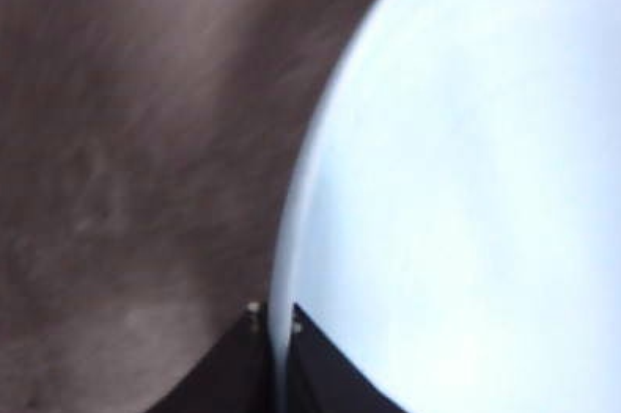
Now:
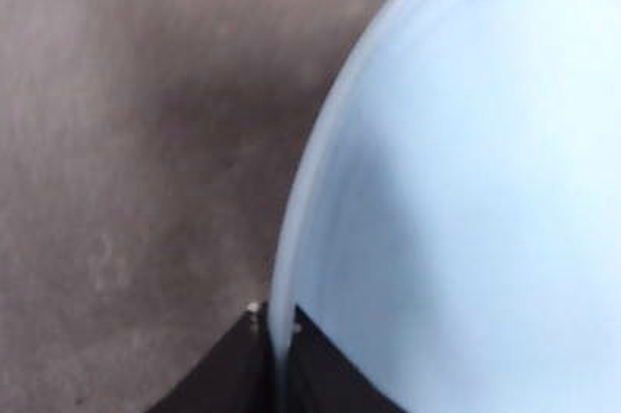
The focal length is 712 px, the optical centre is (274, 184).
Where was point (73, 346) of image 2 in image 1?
[24, 318]
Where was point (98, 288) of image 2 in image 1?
[71, 231]
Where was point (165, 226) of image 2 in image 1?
[185, 149]
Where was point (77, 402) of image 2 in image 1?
[28, 407]
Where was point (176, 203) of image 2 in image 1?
[204, 115]
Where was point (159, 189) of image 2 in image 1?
[178, 88]
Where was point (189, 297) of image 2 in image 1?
[213, 262]
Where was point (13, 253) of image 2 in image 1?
out of view
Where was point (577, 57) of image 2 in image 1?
out of view
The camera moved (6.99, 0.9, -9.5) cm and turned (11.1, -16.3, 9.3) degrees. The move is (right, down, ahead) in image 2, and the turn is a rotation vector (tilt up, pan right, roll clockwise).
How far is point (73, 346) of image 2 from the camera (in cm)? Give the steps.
In image 1: (24, 318)
Lens distortion: small
Without the rotation = (24, 318) rotated by (-11.1, 16.3, -9.3) degrees = (264, 480)
Shift in x = 264 − 73 = 191 px
Pixels from centre = 264 − 274 = -10 px
Depth = (focal length × move right − pixels from centre × move ahead) / shift = (712 × 6.99 − (-10) × (-9.5)) / 191 = (4976.88 − 95) / 191 = 4881.88 / 191 = 25.6 cm
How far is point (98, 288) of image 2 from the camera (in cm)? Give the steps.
In image 1: (71, 231)
Lens distortion: small
Without the rotation = (71, 231) rotated by (-11.1, 16.3, -9.3) degrees = (297, 385)
Shift in x = 297 − 98 = 199 px
Pixels from centre = 297 − 274 = 23 px
Depth = (focal length × move right − pixels from centre × move ahead) / shift = (712 × 6.99 − 23 × (-9.5)) / 199 = (4976.88 − (-218.5)) / 199 = 5195.38 / 199 = 26.1 cm
